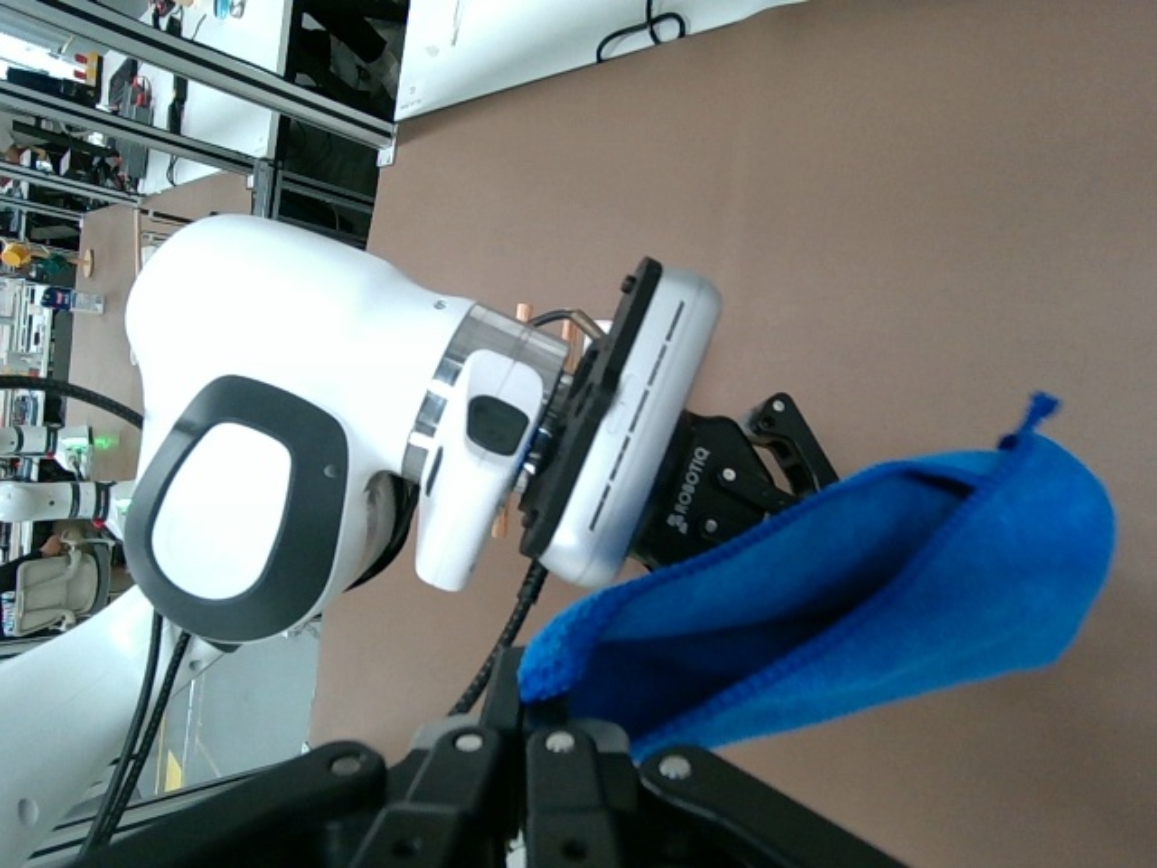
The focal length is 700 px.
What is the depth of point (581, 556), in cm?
26.3
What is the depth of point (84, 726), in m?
0.40
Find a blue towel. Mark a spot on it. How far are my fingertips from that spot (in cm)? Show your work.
Where the fingertips would meet: pixel (537, 691), depth ~ 16.4 cm
Blue towel: pixel (942, 570), depth ~ 17.8 cm
Forward = object depth - fingertip depth = 17.8 - 16.4 = 1.4 cm
Right of the fingertips ~ 10.3 cm
Down from the fingertips ~ -2.6 cm
Straight-line distance = sqrt(forward**2 + right**2 + down**2) = sqrt(1.4**2 + 10.3**2 + (-2.6)**2) = 10.7 cm
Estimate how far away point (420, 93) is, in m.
1.17
